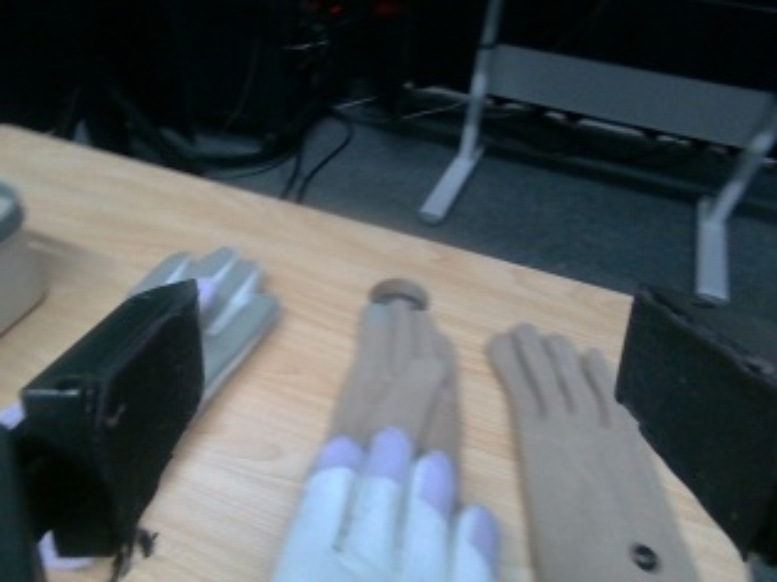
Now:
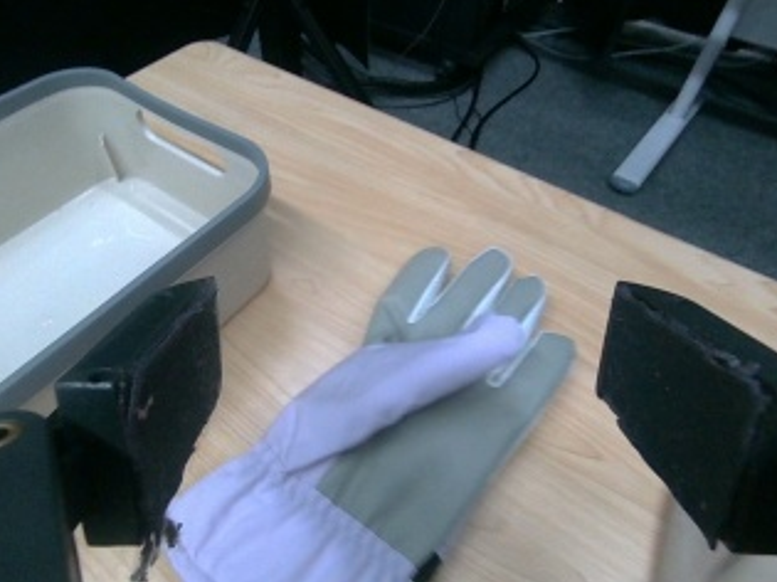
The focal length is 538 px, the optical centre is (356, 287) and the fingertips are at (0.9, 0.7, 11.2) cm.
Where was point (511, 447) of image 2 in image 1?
[223, 373]
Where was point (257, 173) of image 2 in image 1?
[7, 205]
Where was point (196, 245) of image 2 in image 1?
out of view
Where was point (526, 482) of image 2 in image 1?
[243, 398]
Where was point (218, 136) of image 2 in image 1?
out of view
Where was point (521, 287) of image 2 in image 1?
[240, 268]
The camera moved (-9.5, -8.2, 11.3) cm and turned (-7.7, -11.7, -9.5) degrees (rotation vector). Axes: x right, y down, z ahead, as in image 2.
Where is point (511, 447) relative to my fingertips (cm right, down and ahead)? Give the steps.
Same point in image 1: (223, 373)
Lens distortion: small
Without the rotation = (223, 373) rotated by (7.7, 11.7, 9.5) degrees = (330, 285)
Shift in x = 330 − 511 = -181 px
Pixels from centre = 330 − 356 = -26 px
Depth = (focal length × move right − pixels from centre × move ahead) / shift = (538 × (-9.5) − (-26) × 11.3) / (-181) = (-5111 − (-293.8)) / (-181) = -4817.2 / (-181) = 26.6 cm
Right of the camera = (x − centre x) × depth / focal length = (511 − 356) × 26.6 / 538 = 7.7 cm
Down from the camera = (y − centre y) × depth / focal length = (447 − 287) × 26.6 / 538 = 7.9 cm
Offset = (right, down, depth) − fingertips = (7.7, 7.9, 26.6) − (0.9, 0.7, 11.2) = (6.8, 7.2, 15.4) cm
Is that point where the fingertips would close? no
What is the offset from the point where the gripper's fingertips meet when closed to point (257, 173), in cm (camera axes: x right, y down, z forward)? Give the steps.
Same point in image 1: (7, 205)
Lens distortion: small
Without the rotation = (7, 205) rotated by (7.7, 11.7, 9.5) degrees = (159, 96)
Shift in x = 159 − 257 = -98 px
Pixels from centre = 159 − 356 = -197 px
Depth = (focal length × move right − pixels from centre × move ahead) / shift = (538 × (-9.5) − (-197) × 11.3) / (-98) = (-5111 − (-2226.1)) / (-98) = -2884.9 / (-98) = 29.4 cm
Right of the camera = (x − centre x) × depth / focal length = (257 − 356) × 29.4 / 538 = -5.4 cm
Down from the camera = (y − centre y) × depth / focal length = (173 − 287) × 29.4 / 538 = -6.2 cm
Offset = (right, down, depth) − fingertips = (-5.4, -6.2, 29.4) − (0.9, 0.7, 11.2) = (-6.3, -6.9, 18.2) cm
Is that point where the fingertips would close? no
